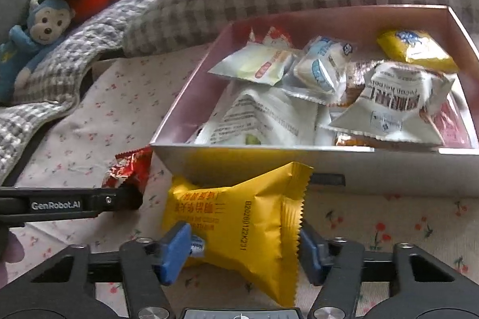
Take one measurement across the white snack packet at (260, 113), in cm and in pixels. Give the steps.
Actual size ~ 8.5 cm
Edges: (212, 112), (316, 115)
Size in the image = sqrt((316 - 212)**2 + (115 - 112)**2) = 104 px
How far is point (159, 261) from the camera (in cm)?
8.8
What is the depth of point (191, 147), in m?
0.205
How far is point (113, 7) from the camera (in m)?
0.570
